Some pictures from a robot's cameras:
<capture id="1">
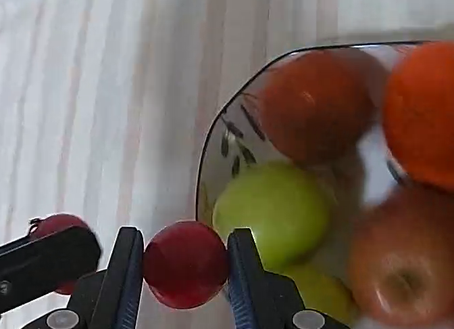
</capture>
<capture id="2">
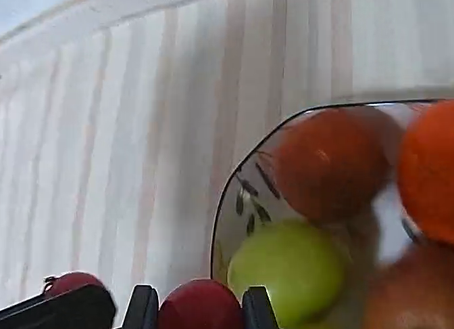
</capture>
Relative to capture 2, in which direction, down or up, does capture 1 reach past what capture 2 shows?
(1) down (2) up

(1) down

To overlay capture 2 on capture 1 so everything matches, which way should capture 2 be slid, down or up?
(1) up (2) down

(1) up

